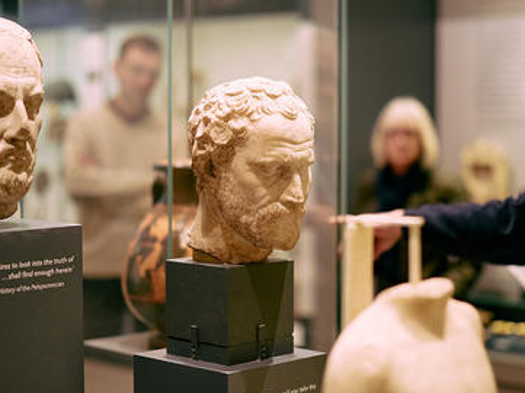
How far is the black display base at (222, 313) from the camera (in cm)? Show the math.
Edges: (164, 312), (293, 312)
True size ≈ 31.6 cm
Size in the image = 293 − 164 = 129 px
Focal length ≈ 1070 px
Distance from the camera = focal length × true size ÷ size in the image = 1070 × 31.6 ÷ 129 = 262.1 cm
